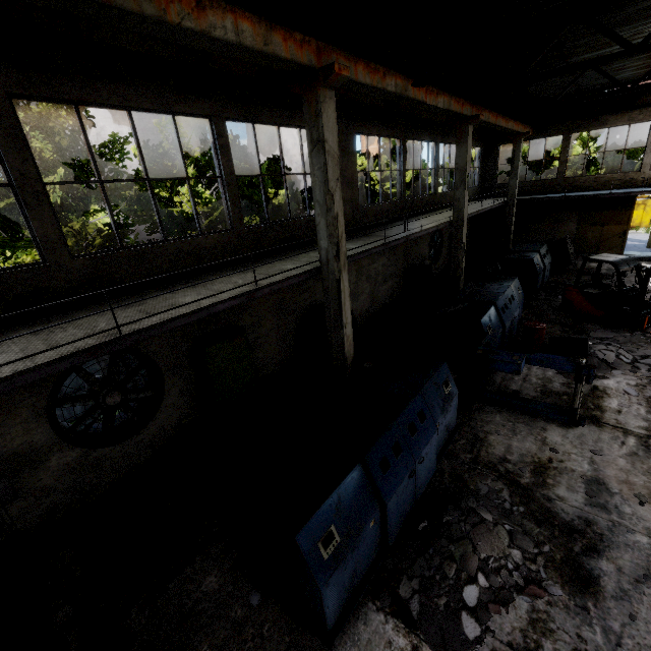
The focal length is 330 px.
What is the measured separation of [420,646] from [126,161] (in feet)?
262

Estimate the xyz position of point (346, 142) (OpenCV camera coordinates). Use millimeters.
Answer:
(748, -6547, 11672)

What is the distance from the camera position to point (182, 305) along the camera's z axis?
5.34 m

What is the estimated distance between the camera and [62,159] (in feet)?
41.1

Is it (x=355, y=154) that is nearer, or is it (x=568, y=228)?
(x=355, y=154)

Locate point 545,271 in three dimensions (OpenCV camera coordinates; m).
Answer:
(11.40, -2.82, 16.84)

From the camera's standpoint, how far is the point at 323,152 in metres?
6.63

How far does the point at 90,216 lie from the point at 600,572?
16837 mm

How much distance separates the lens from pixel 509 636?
431 centimetres

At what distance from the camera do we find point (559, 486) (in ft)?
20.5

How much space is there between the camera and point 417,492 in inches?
244

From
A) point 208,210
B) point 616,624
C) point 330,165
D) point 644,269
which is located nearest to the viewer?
point 616,624

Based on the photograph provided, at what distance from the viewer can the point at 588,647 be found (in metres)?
4.13

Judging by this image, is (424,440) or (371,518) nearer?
(371,518)

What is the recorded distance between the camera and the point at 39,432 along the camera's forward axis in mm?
6145

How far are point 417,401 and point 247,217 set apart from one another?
1647 centimetres

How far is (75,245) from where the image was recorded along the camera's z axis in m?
11.1

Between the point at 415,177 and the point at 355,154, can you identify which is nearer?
the point at 355,154

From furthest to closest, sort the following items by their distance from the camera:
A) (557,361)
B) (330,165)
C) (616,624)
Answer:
(557,361) > (330,165) > (616,624)

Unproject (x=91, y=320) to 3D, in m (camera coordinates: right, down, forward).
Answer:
(-3.96, -0.08, 5.49)

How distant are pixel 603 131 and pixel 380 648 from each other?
8032 cm

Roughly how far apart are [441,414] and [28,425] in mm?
8025

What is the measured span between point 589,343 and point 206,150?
2007 centimetres
